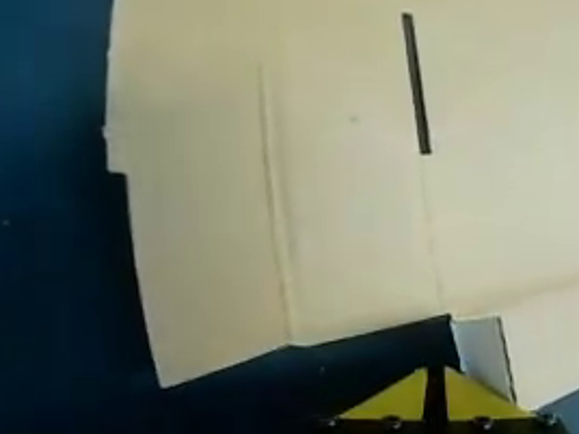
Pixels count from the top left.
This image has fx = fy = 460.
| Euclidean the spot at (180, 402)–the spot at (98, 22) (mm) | 101 |
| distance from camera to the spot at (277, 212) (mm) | 117 |
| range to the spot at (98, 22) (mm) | 111 |
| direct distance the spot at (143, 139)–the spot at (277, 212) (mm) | 40 |
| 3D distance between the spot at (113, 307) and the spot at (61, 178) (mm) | 35 |
